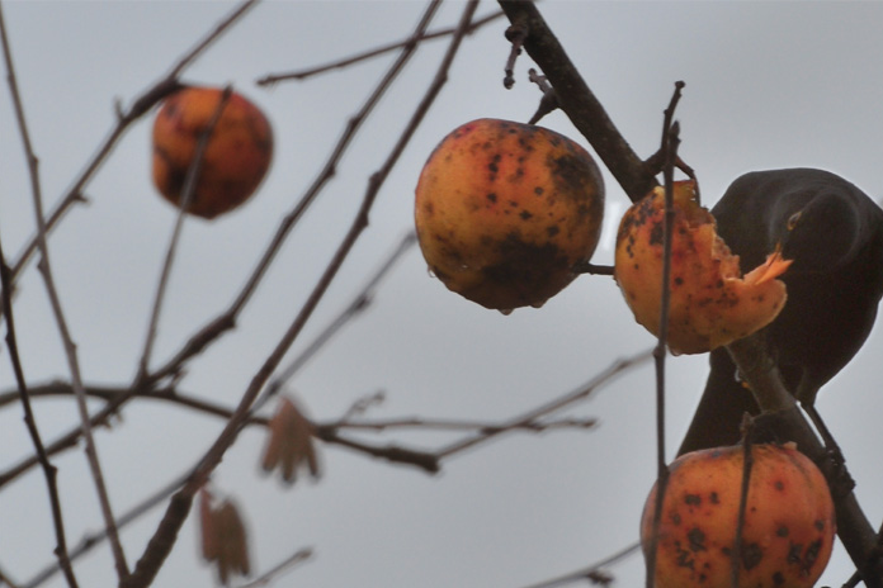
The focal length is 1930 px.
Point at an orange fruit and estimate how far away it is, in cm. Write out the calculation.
Position in the image: (509, 213)
Edge pixels: (425, 256), (595, 165)
Size in the image = √((595 − 425)² + (256 − 165)²) = 193 px
Real size ≈ 7.5 cm
Depth = focal length × real size / size in the image = 1930 × 7.5 / 193 = 75.0 cm
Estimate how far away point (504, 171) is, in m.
0.749
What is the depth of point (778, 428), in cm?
85.3
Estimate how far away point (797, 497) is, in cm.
73.7
